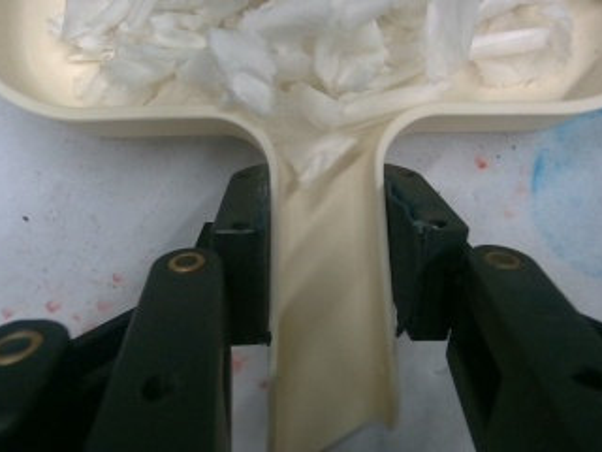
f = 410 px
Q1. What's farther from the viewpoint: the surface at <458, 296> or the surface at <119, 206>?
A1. Of the surface at <458, 296> and the surface at <119, 206>, the one with the larger depth is the surface at <119, 206>.

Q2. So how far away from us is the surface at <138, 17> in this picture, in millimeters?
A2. In this image, the depth of the surface at <138, 17> is roughly 99 mm.

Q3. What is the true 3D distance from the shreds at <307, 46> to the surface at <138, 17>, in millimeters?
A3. The 3D distance between the shreds at <307, 46> and the surface at <138, 17> comes to 45 mm.

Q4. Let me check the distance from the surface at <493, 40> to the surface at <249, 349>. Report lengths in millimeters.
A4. The 3D distance between the surface at <493, 40> and the surface at <249, 349> comes to 97 mm.

